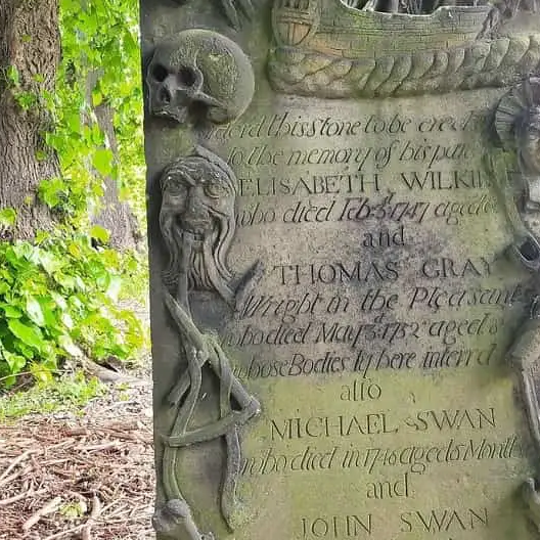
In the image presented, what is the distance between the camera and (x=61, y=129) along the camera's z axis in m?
6.25

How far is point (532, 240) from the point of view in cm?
250

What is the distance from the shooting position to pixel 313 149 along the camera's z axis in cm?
261

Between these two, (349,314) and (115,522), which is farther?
(115,522)

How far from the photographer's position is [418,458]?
8.36ft

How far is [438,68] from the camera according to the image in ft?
8.34

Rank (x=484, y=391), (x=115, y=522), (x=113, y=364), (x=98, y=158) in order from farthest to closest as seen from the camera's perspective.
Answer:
(x=113, y=364)
(x=98, y=158)
(x=115, y=522)
(x=484, y=391)

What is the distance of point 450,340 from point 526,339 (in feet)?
0.81

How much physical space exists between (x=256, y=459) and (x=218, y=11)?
1507mm

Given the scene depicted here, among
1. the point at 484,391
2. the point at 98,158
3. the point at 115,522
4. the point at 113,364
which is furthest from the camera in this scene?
the point at 113,364

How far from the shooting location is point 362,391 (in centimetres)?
257

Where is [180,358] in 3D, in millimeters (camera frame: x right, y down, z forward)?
(-291, 291, 2599)

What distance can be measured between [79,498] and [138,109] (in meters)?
5.56

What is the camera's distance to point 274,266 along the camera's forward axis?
2597 millimetres

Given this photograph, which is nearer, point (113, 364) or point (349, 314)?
point (349, 314)

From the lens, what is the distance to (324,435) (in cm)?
257

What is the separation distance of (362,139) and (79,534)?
2.49 metres

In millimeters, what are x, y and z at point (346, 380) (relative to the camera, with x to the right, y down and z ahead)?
(256, 371, 2578)

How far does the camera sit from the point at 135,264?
23.6 ft

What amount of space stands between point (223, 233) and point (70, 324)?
3.81m

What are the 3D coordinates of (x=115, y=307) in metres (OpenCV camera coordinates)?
(-1.30, 0.31, 6.73)

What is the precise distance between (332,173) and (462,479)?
111 cm

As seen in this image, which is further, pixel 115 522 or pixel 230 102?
pixel 115 522
